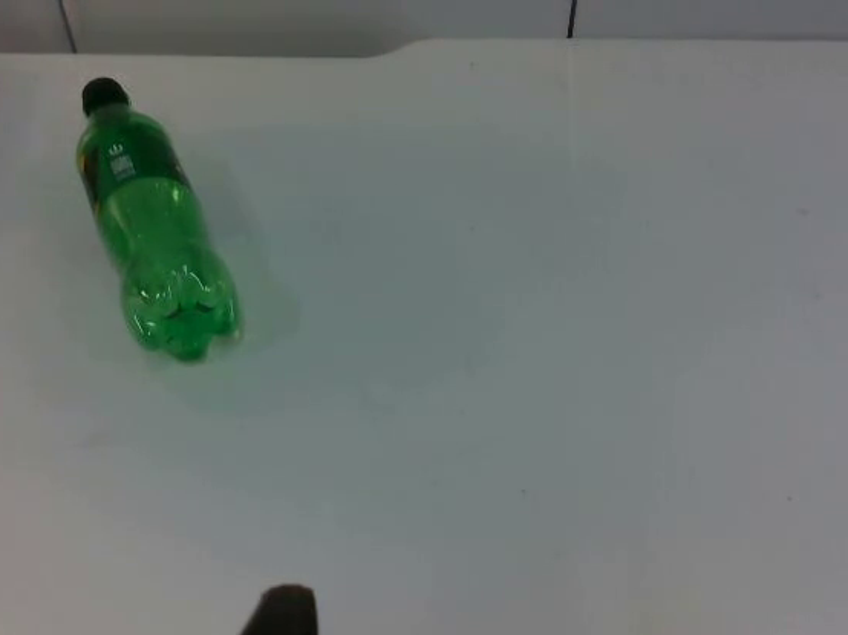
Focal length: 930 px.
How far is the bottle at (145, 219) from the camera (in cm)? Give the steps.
Real size ≈ 5.8 cm
Edge pixels: (101, 234), (197, 202)
Size in pixels = √((197 - 101)² + (234 - 202)²) = 101 px
Depth = focal length × real size / size in pixels = 930 × 5.8 / 101 = 53.4 cm
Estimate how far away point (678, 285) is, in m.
0.55
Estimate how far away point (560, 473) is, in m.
0.47
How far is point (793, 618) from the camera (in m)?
0.42
